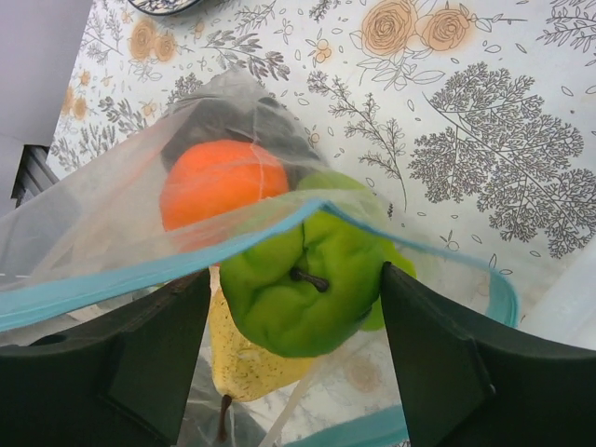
Q1. What distance separates point <433, 354> from the camera?
A1. approximately 9.2 centimeters

Q2. what is distance between point <318, 336> and point <196, 87>
A2. approximately 30.2 centimeters

Q3. So which is further, point <525, 171> or point <196, 87>?
A3. point <196, 87>

Q4. Not the pixel distance, the real one: how far is point <507, 416> from point <525, 171>?
A4. approximately 19.6 centimeters

Q5. How far off is point <507, 416> from whoever took this picture?
A5. approximately 6.2 centimeters

Q6. For the log: distance between point <453, 284> and point <433, 354>?
A6. approximately 16.3 centimeters

Q7. please estimate depth for point <532, 190>
A7. approximately 21.5 centimeters

